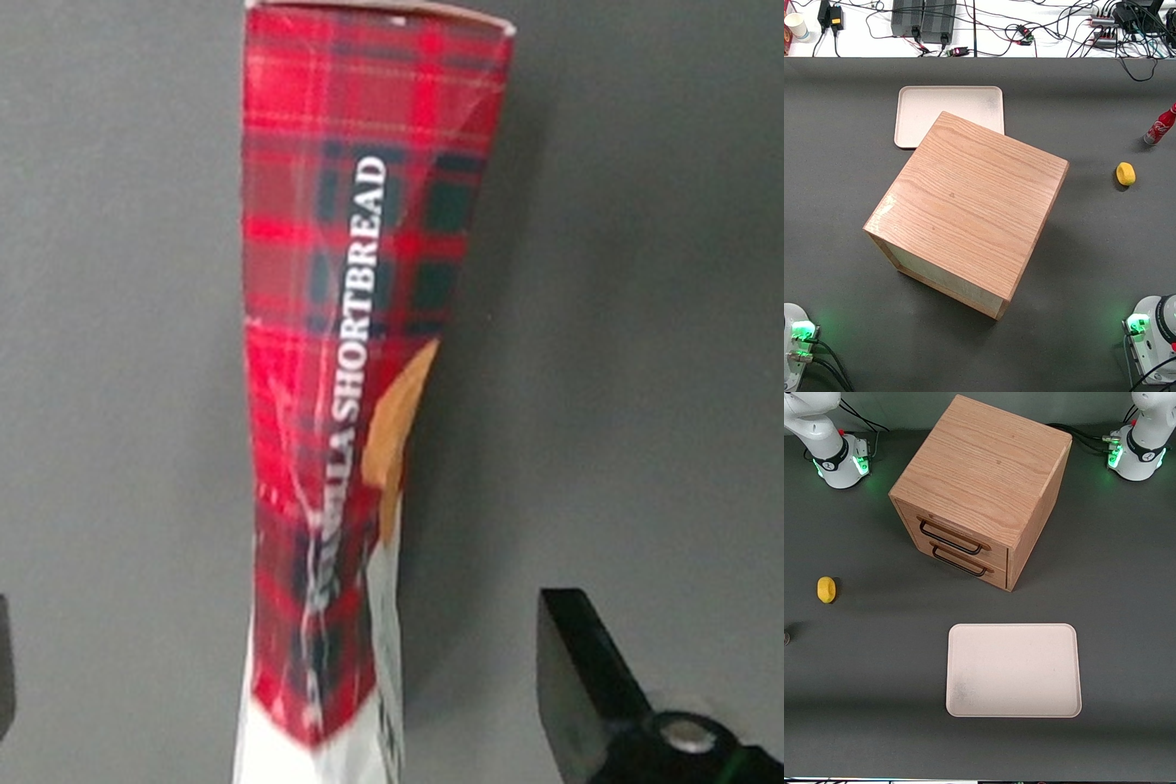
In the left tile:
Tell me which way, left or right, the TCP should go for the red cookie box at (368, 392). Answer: right
